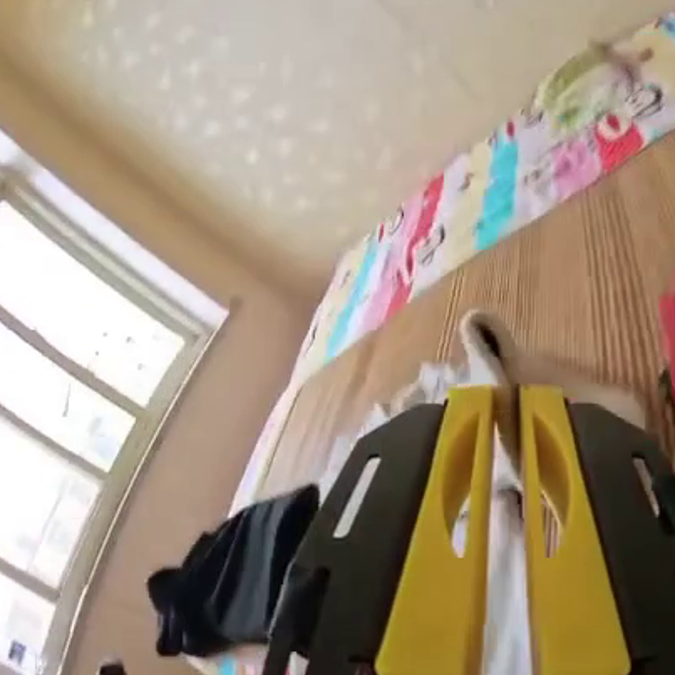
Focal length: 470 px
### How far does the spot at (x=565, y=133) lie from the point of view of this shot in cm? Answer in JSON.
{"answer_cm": 98.0}

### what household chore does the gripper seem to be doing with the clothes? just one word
laundry

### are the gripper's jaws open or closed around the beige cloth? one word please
closed

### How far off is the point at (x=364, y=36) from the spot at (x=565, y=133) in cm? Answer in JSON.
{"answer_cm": 78.7}

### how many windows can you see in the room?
there's one window.

